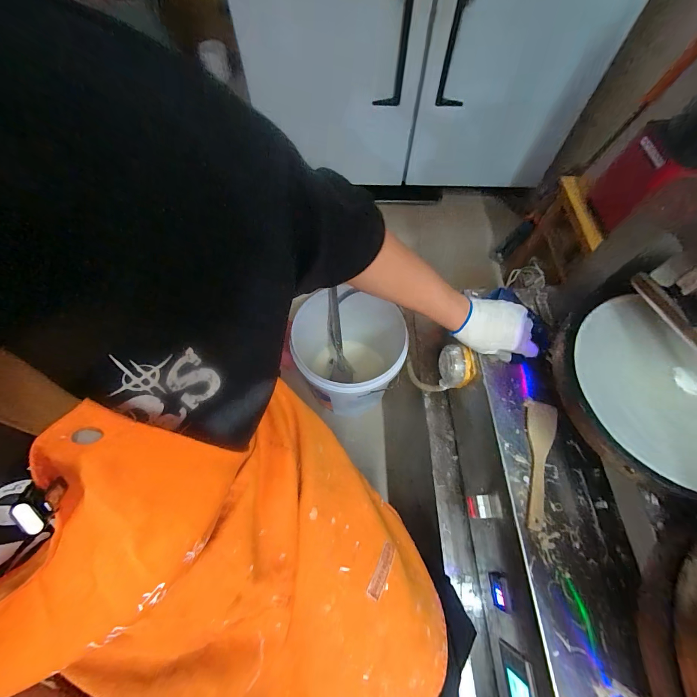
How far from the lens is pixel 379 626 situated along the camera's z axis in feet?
1.319

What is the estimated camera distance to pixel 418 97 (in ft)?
3.888

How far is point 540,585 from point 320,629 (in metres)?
0.310

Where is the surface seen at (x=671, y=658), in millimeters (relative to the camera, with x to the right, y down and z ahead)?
(315, 302, 316)

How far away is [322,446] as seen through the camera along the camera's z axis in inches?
18.63

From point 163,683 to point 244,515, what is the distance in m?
0.212

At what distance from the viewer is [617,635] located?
43.1cm

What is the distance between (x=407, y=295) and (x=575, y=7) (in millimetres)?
1134

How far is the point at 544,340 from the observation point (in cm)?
59.7

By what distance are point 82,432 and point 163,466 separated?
0.065m

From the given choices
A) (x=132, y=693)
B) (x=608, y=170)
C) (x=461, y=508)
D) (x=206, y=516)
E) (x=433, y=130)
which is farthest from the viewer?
(x=433, y=130)

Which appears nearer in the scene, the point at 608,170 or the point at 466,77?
the point at 608,170

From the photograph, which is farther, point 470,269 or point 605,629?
point 470,269

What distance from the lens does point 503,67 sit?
1.095 meters

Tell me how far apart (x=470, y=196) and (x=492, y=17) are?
589mm

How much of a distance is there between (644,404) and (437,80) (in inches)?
49.95

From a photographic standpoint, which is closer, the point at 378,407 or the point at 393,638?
the point at 393,638

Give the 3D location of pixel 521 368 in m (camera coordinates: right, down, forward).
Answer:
(0.317, 0.036, 0.595)

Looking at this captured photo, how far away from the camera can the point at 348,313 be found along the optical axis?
984mm

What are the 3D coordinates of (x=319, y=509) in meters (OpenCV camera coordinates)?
(-0.038, 0.215, 0.433)

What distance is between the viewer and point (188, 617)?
33.9cm

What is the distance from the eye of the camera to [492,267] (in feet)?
4.749

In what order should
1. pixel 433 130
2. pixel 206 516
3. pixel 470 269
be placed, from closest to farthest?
pixel 206 516 → pixel 433 130 → pixel 470 269
